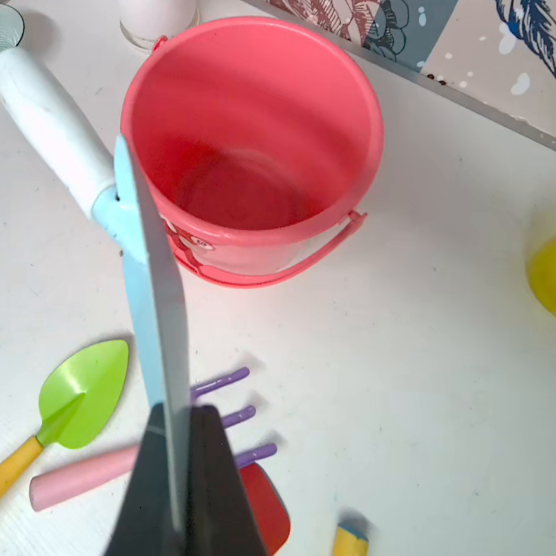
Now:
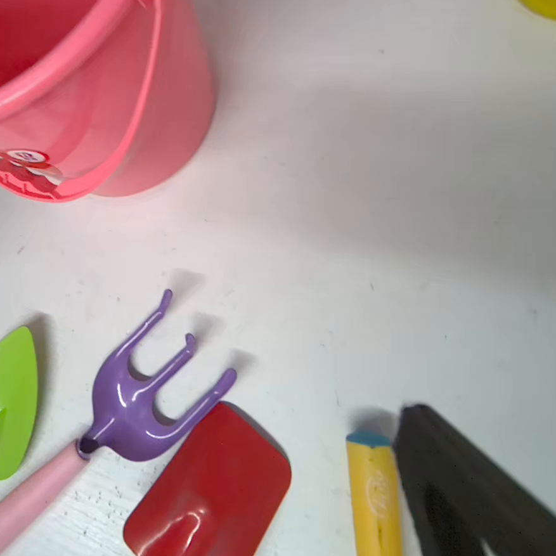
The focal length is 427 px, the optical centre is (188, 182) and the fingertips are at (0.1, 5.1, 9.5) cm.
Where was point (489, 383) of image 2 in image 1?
[436, 527]
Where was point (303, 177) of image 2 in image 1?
[358, 331]
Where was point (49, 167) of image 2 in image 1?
[202, 251]
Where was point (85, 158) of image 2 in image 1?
[226, 256]
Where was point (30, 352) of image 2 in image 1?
[123, 362]
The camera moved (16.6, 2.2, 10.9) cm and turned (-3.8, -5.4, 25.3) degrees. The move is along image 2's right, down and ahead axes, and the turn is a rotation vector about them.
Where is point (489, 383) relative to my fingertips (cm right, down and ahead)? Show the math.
Match in image 1: (436, 527)
Lens distortion: small, but non-square pixels can throw off triangulation
Depth by eye: about 24.4 cm
Right of the camera: about 17.2 cm
Down from the camera: about 10.8 cm
From the fingertips = (right, down, depth) - fingertips = (17.2, 10.8, 24.4) - (0.1, 5.1, 9.5) = (17.1, 5.7, 14.9) cm
Between the fingers? no
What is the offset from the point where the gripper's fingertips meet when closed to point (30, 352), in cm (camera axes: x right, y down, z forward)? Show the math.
Match in image 1: (123, 362)
Lens distortion: small
Without the rotation = (123, 362) rotated by (3.8, 5.4, -25.3) degrees = (238, 332)
Parallax in x = 238 - 30 = 208 px
Pixels from centre = 238 - 188 = 50 px
Depth = (focal length * move right - pixels from centre * move ahead) / parallax = (427 * 16.6 - 50 * 10.9) / 208 = (7088.2 - 545) / 208 = 6543.2 / 208 = 31.5 cm
Right of the camera: about -11.7 cm
Down from the camera: about 11.7 cm
From the fingertips = (right, down, depth) - fingertips = (-11.7, 11.7, 31.5) - (0.1, 5.1, 9.5) = (-11.8, 6.6, 22.0) cm
Between the fingers? no
